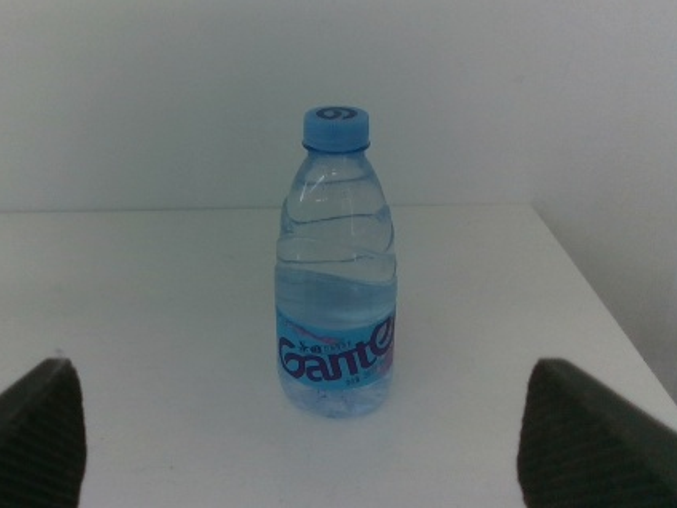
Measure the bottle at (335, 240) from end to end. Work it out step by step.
Physical size ≈ 16.3 cm
Edge pixels: (335, 107), (335, 416)
Apparent size = 416 − 107 = 309 px
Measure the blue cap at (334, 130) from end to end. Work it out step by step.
Physical size ≈ 3.0 cm
Edge pixels: (304, 130), (368, 130)
Apparent size = 368 − 304 = 64 px
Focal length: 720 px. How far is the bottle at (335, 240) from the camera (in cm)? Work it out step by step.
Distance from the camera = focal length × physical size / apparent size = 720 × 16.3 / 309 = 38.0 cm
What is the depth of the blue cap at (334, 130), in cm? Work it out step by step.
Distance from the camera = focal length × physical size / apparent size = 720 × 3.0 / 64 = 33.8 cm
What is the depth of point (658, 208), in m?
0.651
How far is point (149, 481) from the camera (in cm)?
35.4
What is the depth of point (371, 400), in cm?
38.8
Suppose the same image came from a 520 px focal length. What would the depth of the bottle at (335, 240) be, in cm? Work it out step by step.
Distance from the camera = focal length × physical size / apparent size = 520 × 16.3 / 309 = 27.4 cm
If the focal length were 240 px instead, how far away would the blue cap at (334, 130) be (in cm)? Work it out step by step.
Distance from the camera = focal length × physical size / apparent size = 240 × 3.0 / 64 = 11.2 cm
